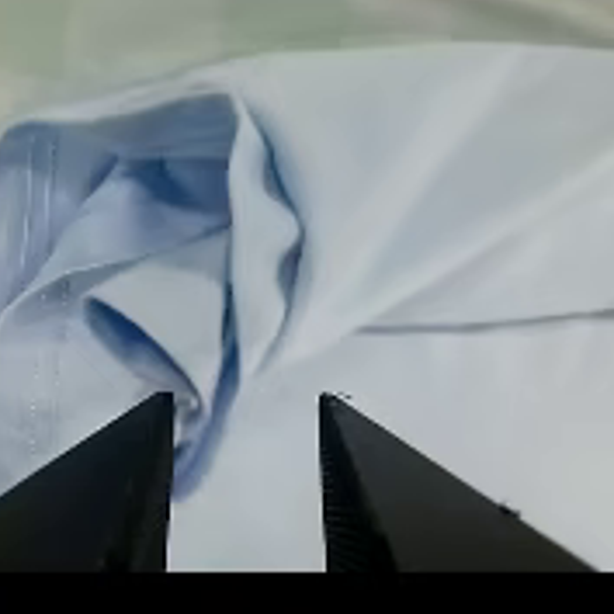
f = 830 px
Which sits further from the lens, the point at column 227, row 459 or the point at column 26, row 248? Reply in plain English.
The point at column 227, row 459 is farther.
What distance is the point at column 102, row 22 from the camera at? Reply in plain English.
Roughly 20.9 centimeters.
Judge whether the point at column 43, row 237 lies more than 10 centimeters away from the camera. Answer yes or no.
yes
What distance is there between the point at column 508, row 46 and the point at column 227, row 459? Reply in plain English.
roughly 16.8 centimeters
